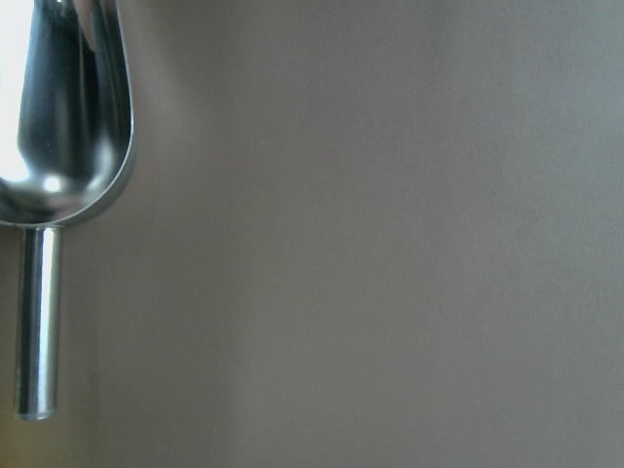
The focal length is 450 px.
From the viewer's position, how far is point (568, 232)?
0.270 m

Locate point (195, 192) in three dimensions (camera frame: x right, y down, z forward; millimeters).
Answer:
(-70, -24, 267)

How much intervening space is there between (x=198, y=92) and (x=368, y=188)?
11.4cm

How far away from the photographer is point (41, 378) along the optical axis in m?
0.220

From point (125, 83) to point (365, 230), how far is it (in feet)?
0.502

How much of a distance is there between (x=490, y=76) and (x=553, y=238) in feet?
0.338

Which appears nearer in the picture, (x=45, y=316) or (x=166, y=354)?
(x=45, y=316)

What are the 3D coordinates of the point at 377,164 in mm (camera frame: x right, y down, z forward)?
(38, -40, 266)

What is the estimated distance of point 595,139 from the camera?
0.871 feet

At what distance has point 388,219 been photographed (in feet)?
0.883

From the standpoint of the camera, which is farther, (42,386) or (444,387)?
(444,387)

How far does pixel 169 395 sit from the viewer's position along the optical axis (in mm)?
278

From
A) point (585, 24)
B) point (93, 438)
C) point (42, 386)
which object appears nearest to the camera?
point (42, 386)

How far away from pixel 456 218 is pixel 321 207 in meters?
0.081

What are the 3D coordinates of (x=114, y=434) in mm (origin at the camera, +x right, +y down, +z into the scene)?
(-124, 126, 280)

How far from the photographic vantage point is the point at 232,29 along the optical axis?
259 mm

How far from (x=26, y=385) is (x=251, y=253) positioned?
0.130m

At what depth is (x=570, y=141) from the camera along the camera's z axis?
26.5 centimetres

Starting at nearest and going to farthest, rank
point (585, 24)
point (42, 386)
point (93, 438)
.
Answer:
point (42, 386), point (585, 24), point (93, 438)

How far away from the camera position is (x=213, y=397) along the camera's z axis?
278mm

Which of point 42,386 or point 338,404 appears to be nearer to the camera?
point 42,386

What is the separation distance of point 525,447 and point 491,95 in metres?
0.218

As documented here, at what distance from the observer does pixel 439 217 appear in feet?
0.883
